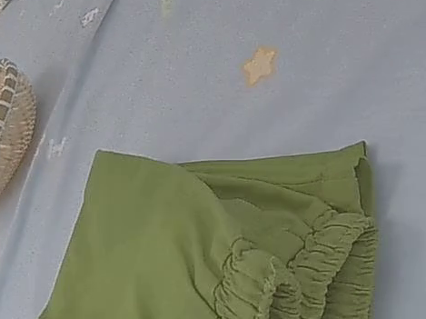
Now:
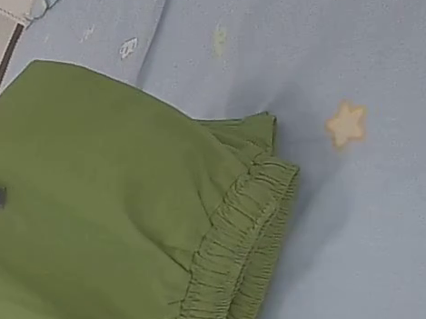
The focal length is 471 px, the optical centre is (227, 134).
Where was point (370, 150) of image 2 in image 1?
[274, 85]
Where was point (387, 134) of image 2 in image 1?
[289, 70]
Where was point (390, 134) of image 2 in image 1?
[292, 70]
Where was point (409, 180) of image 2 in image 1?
[303, 107]
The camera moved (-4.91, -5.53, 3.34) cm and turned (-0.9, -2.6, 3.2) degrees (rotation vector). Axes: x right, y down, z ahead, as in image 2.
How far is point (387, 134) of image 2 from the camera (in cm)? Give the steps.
In image 1: (289, 70)
Lens distortion: too large to triangulate
Depth ~ 30.8 cm
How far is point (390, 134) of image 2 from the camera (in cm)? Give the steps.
In image 1: (292, 70)
Lens distortion: too large to triangulate
Depth ~ 30.8 cm
